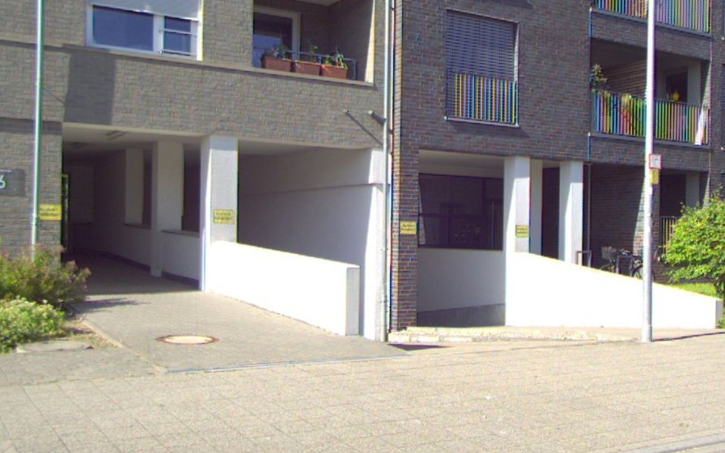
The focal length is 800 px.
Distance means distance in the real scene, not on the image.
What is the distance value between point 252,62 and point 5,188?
4.94 m

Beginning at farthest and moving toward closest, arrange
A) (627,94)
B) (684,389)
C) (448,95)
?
(627,94) → (448,95) → (684,389)

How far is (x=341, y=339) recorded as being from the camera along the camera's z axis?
10117 millimetres

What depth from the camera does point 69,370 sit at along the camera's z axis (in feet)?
25.3

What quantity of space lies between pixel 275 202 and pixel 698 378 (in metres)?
14.0

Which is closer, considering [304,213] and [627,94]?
[304,213]

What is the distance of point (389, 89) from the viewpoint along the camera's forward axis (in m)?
16.9

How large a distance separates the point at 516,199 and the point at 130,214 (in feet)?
32.5

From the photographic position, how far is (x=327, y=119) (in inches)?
634

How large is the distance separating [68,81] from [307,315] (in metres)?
5.92

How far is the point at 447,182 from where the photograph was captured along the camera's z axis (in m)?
26.5

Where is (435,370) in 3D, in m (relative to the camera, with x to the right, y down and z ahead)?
(0.75, 1.43, 8.19)

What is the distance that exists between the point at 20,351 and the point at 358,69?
10.1 meters

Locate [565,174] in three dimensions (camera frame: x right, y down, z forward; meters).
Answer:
(4.90, -1.20, 19.18)

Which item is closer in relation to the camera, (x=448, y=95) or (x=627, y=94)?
(x=448, y=95)

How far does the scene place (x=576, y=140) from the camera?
19194 millimetres

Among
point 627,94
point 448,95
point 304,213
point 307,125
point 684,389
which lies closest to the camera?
point 684,389

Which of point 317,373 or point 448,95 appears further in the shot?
point 448,95

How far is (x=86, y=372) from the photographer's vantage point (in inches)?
301

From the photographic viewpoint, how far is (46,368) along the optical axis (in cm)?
780

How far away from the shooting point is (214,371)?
26.1ft

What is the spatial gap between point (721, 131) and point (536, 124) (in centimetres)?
709

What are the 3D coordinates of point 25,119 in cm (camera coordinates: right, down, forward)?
(-556, -170, 1322)
